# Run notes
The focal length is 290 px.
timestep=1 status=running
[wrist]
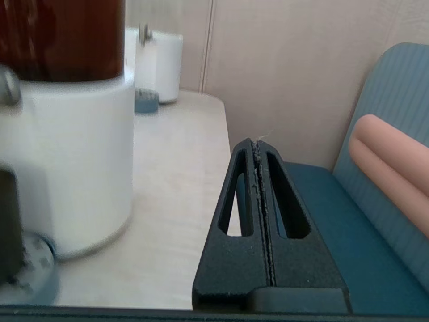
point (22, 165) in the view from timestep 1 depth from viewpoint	31.8cm
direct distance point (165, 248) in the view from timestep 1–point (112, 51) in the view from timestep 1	27.8cm
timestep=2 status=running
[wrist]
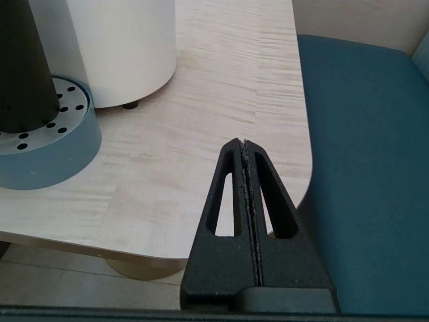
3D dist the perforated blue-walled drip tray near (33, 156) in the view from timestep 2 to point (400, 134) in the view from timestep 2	85.7cm
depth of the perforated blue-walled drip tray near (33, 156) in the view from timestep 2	24.5cm
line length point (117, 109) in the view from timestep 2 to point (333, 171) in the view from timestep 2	52.4cm
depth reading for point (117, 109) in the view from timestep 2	35.6cm
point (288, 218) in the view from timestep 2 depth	9.1cm
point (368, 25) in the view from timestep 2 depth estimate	114.8cm
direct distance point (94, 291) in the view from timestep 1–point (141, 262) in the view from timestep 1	6.8cm
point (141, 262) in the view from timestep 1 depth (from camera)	40.3cm
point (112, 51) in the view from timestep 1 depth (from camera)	34.1cm
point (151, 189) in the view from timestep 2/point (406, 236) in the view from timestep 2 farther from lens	point (406, 236) in the view from timestep 2
